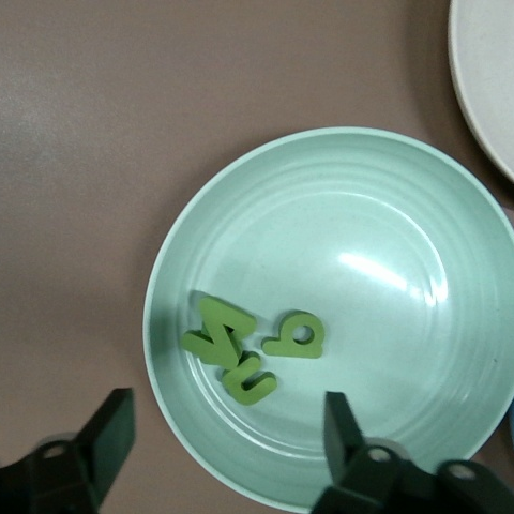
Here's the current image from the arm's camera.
(1) fingertips to the pale green plate at column 424, row 215 under 6.4 centimetres?
Solution: nope
